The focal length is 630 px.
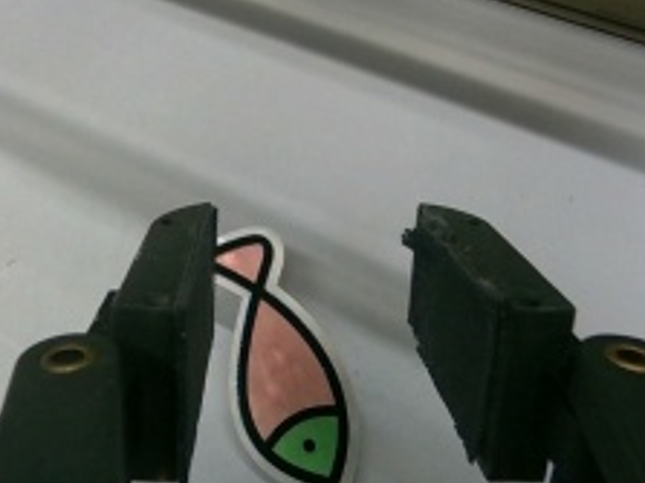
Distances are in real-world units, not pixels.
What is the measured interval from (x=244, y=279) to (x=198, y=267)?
2.42 inches

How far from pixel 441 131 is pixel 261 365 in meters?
0.08

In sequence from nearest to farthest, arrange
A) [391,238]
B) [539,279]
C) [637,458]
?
[637,458]
[539,279]
[391,238]

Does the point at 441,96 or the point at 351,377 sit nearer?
the point at 351,377

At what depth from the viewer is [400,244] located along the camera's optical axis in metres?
0.15

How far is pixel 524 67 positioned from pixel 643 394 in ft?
0.44

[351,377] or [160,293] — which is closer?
[160,293]

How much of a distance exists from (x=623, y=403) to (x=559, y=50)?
5.64 inches

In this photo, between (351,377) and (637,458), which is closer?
(637,458)

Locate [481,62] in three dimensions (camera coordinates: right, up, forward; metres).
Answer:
(0.044, 0.051, 0.181)

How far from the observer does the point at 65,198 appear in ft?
0.51

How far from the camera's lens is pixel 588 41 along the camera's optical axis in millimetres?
185

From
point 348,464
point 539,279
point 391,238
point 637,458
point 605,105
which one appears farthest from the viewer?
point 605,105

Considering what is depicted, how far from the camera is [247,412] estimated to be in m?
0.13

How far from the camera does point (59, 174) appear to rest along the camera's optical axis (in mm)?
158

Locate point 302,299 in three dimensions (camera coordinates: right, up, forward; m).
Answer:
(-0.005, -0.013, 0.143)

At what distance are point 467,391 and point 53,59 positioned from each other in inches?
6.15

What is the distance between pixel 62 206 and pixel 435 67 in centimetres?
10.8

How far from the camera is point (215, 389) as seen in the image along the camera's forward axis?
133mm

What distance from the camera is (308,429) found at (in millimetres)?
127

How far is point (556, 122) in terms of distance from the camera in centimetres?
17.0

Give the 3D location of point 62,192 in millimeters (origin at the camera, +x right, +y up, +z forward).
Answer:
(-67, 13, 155)

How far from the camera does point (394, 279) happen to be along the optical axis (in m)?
0.15
